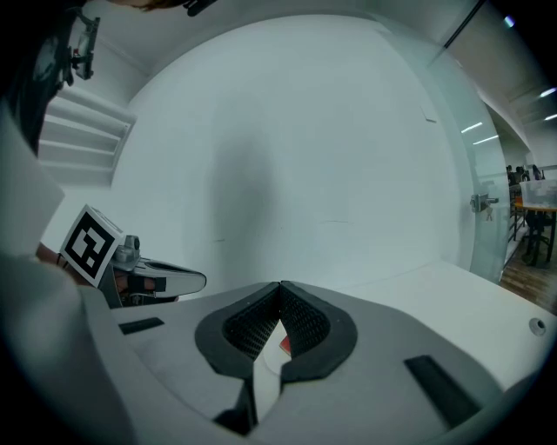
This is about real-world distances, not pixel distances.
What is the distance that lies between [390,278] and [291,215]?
1.480ft

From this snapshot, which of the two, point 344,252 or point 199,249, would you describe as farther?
point 199,249

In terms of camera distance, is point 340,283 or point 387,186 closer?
point 387,186

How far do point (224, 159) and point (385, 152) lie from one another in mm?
580

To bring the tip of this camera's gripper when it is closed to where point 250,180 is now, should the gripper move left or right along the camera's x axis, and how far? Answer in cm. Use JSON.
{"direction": "left", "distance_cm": 9.4}

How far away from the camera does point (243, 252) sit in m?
0.466

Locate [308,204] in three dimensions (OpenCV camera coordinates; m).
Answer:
(0.094, -0.052, 0.416)

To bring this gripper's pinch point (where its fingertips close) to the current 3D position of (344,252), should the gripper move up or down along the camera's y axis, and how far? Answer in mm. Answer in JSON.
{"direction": "down", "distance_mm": 54}

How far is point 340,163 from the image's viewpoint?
38.4cm

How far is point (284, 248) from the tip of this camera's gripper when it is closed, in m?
0.339

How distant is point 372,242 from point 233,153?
581 mm

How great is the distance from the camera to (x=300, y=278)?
1.457 ft

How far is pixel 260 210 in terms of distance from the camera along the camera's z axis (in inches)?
17.38

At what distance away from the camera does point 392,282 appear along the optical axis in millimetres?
382

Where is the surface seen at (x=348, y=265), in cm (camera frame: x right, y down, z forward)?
(23.9, 15.6, 41.3)

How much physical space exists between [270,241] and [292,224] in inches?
3.81

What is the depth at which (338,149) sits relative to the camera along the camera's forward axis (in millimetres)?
379

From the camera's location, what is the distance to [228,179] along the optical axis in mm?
447

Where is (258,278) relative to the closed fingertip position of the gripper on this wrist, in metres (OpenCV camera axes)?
(-0.070, 0.164, 0.360)

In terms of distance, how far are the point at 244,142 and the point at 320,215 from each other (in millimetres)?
371

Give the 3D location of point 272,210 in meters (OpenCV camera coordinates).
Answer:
(-0.022, -0.033, 0.435)

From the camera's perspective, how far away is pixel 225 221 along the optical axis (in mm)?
463

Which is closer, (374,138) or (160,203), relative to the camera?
(374,138)

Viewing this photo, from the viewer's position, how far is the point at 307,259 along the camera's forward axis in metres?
0.434

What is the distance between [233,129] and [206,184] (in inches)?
9.21
